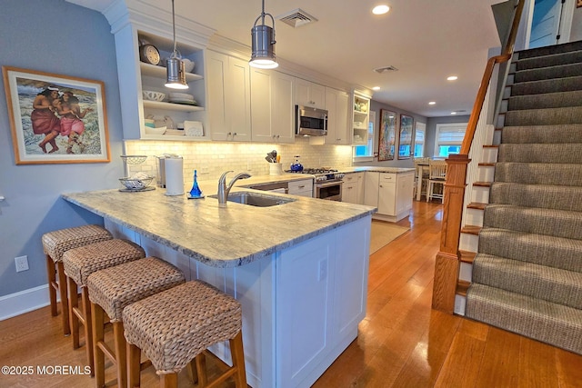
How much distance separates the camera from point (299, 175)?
12.5 feet

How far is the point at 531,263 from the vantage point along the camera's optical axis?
2.15m

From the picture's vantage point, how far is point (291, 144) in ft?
14.1

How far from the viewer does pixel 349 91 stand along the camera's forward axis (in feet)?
17.1

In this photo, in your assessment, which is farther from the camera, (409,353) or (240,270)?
(409,353)

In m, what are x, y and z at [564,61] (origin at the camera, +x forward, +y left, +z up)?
(3.64, -3.61, 1.75)

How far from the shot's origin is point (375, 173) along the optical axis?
504 centimetres

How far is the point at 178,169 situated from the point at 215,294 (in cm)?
131

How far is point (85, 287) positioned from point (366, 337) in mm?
1753

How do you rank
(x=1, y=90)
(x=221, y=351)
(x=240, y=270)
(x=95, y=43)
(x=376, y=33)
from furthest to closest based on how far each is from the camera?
(x=376, y=33) → (x=95, y=43) → (x=1, y=90) → (x=221, y=351) → (x=240, y=270)

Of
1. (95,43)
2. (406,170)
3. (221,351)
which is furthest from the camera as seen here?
(406,170)

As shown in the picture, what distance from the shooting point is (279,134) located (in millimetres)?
3828

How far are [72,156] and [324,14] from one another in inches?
98.2

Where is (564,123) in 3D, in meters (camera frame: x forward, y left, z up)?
(2.83, -2.80, 0.73)

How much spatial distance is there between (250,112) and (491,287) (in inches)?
117

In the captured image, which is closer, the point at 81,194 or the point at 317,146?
the point at 81,194

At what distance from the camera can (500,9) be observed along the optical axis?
119 inches

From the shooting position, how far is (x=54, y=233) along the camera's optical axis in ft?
6.45

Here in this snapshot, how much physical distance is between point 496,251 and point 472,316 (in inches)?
23.3

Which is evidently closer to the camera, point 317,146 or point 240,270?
point 240,270

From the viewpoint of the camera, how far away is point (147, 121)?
2.58 meters

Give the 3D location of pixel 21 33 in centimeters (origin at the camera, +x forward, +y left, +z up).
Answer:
(203, 198, 118)

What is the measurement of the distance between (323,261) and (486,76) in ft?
8.25
